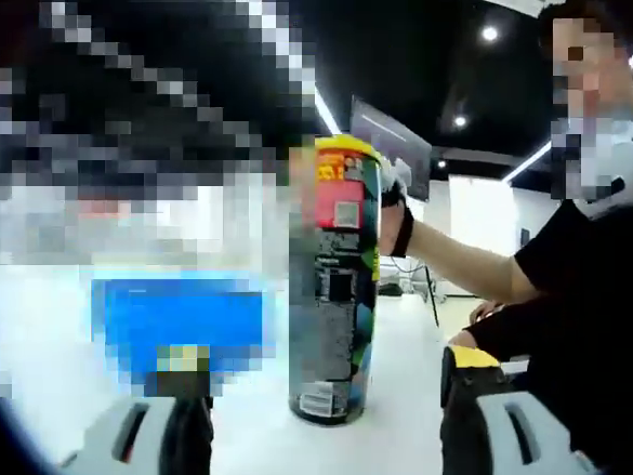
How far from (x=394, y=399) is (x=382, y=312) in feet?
1.144

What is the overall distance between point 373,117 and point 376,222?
100.1 cm

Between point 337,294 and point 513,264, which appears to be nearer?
point 337,294

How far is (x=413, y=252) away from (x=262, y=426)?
0.338m

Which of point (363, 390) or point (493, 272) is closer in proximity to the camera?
point (363, 390)

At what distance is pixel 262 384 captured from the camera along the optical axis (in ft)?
0.625

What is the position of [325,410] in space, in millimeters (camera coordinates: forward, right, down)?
(136, 5, 129)

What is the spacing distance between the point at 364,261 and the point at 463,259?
0.304m

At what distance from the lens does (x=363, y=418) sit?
0.469ft

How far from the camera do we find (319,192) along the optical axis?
148 millimetres

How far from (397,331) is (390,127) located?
0.997 m

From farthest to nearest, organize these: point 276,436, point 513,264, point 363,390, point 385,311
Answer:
point 385,311 → point 513,264 → point 363,390 → point 276,436

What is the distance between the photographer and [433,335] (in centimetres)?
33.1

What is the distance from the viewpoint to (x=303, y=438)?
0.118 meters

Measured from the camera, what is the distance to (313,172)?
0.496 feet

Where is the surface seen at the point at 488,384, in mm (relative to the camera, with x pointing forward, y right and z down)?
(56, 67, 57)

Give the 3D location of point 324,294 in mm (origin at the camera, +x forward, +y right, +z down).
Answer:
(144, 5, 37)

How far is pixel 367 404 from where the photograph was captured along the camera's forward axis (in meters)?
0.163

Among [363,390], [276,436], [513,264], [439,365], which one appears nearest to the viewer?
[276,436]

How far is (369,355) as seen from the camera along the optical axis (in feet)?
0.498

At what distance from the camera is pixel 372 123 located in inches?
37.42

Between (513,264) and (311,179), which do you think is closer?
(311,179)

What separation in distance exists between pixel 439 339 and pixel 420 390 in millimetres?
172
